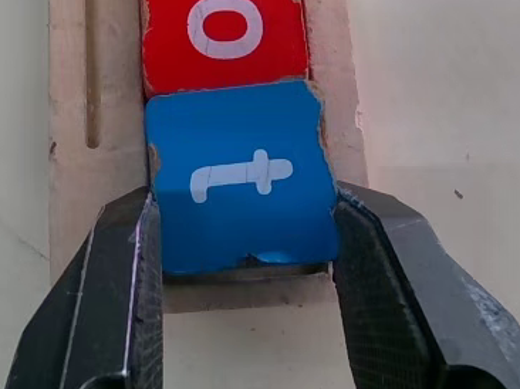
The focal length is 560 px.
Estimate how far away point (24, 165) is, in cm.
10.9
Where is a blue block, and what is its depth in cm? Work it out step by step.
Position in the image: (243, 181)
Edge pixels: (153, 187), (329, 169)
Span in the image = sqrt((329 - 153)**2 + (187 - 169)**2) = 177 px
Real span ~ 2.9 cm
Depth = focal length * real span / span in the image = 560 * 2.9 / 177 = 9.2 cm
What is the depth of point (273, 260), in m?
0.09
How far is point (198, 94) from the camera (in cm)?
10.1
